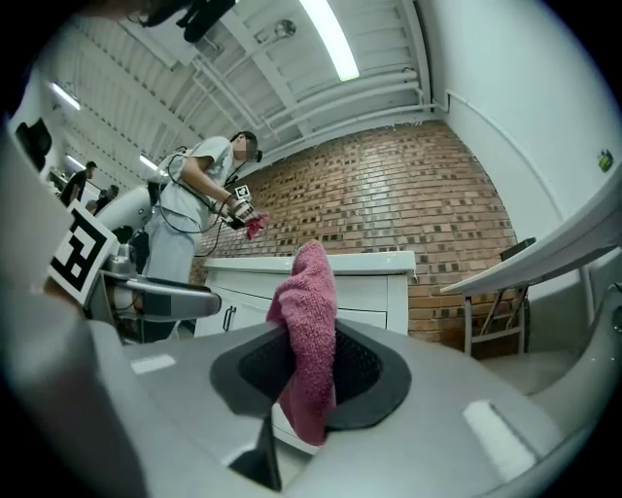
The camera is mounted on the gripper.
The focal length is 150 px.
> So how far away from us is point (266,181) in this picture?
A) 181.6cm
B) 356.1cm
A)
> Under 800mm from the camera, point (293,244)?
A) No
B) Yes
A)
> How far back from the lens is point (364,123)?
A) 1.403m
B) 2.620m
A)
